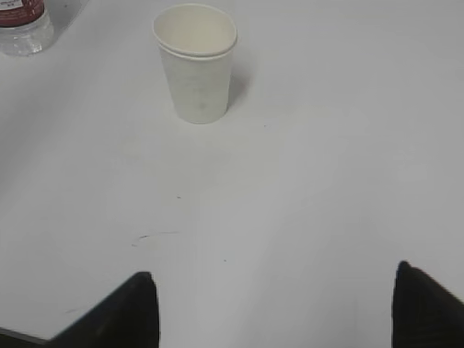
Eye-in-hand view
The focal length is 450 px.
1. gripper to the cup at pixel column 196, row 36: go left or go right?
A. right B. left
B
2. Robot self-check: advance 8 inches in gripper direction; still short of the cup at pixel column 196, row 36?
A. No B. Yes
B
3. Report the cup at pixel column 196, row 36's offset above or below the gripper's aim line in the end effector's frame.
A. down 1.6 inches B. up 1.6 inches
B
